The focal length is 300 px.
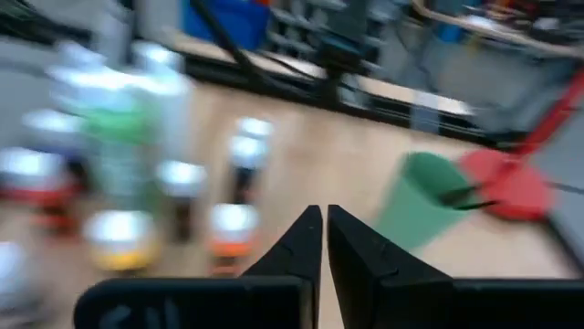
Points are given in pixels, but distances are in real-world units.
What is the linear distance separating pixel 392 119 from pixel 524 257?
304 millimetres

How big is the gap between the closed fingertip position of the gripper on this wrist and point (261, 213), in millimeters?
261

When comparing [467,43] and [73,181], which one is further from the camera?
[467,43]

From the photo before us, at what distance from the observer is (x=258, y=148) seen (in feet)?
0.99

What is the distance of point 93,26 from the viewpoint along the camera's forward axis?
527 millimetres

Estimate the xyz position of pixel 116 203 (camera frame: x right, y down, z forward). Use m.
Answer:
(-0.177, 0.037, 0.294)

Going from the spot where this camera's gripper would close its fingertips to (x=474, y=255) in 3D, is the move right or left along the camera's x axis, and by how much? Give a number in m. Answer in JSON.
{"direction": "right", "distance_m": 0.235}

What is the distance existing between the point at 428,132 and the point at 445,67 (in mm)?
2961

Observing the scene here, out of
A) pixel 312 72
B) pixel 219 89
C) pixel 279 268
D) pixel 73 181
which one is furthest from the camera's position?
pixel 312 72

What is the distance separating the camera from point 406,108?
60.6cm

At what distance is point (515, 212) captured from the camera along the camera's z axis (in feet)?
1.47

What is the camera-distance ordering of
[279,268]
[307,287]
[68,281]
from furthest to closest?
[68,281] > [279,268] > [307,287]

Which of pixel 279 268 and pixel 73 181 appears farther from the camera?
pixel 73 181

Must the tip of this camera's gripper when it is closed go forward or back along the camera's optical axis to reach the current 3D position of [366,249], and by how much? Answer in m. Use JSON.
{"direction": "back", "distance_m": 0.039}

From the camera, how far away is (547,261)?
0.42 metres

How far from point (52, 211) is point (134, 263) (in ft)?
0.33

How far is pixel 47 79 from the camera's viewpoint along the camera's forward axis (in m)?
0.44

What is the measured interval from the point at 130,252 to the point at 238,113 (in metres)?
0.31

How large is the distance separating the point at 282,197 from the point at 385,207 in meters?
0.13

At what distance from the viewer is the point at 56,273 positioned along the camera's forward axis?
26.3 cm

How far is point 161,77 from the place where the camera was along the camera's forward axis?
0.27m

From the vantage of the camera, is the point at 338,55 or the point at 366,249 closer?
the point at 366,249

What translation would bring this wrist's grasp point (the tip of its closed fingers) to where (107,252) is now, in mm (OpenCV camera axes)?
(-144, 43, 103)

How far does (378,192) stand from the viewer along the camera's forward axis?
0.44 metres

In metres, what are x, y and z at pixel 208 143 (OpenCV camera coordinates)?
(-0.121, -0.034, 0.425)

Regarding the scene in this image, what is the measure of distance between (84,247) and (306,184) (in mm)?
262

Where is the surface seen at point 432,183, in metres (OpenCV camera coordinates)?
(0.150, 0.018, 0.320)
